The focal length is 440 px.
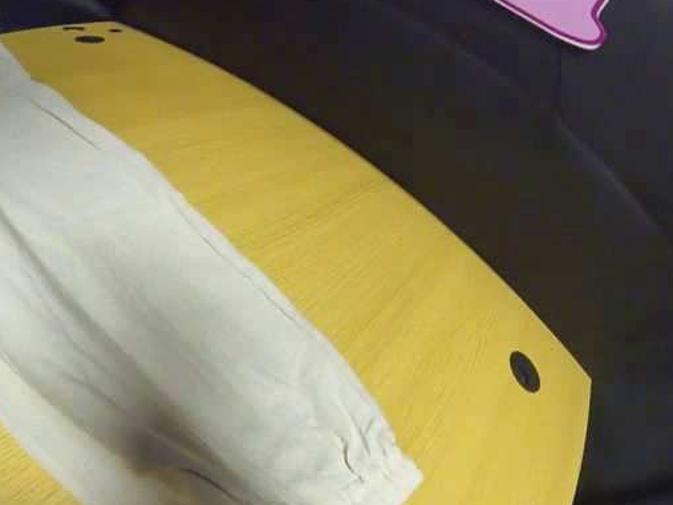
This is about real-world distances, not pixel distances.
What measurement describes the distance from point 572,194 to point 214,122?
430 mm

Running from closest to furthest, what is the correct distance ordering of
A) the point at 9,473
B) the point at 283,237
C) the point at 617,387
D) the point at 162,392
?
1. the point at 9,473
2. the point at 162,392
3. the point at 283,237
4. the point at 617,387

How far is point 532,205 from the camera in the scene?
496 millimetres

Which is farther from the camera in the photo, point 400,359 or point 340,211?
point 340,211

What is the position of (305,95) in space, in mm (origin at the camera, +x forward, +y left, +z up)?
(573, 34, 258)

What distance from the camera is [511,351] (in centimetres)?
44.5

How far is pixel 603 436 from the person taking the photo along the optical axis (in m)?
0.48

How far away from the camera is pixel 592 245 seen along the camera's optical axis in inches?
18.78

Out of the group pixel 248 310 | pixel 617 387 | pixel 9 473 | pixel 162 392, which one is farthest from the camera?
pixel 617 387

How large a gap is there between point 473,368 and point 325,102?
1.404ft

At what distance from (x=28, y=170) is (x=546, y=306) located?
62.9cm

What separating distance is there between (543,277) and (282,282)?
0.39m

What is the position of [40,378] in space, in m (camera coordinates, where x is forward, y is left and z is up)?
(0.174, 0.154, -0.068)

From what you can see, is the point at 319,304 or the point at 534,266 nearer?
the point at 319,304

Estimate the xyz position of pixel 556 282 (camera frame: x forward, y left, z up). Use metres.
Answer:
(0.532, -0.305, -0.030)

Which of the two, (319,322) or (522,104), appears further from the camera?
(522,104)

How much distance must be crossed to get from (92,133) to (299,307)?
0.27m

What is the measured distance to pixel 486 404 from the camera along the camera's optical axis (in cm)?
35.3

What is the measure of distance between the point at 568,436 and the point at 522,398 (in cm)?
10.1

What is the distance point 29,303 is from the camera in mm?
194

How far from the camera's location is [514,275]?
22.15 inches

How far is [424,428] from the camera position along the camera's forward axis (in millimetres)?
293

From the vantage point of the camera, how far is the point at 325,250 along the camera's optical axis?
0.40 metres
